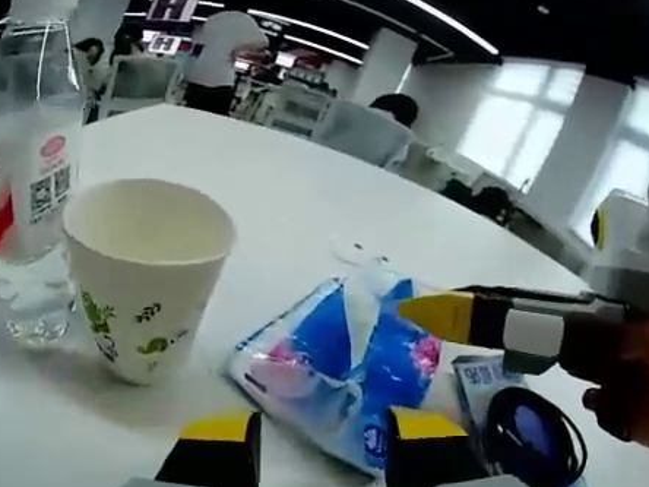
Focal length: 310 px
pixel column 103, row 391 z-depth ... 10.7 cm.
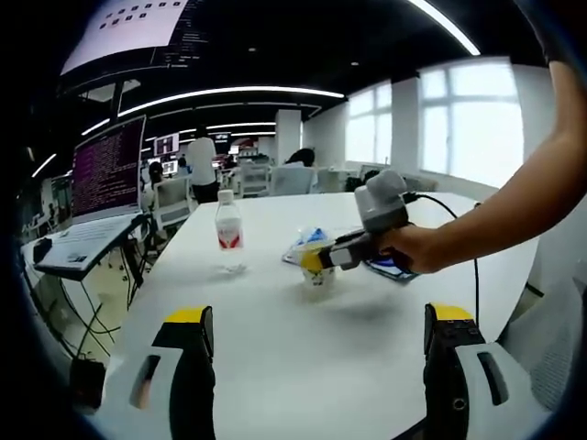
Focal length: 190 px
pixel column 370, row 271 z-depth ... 41.0 cm.
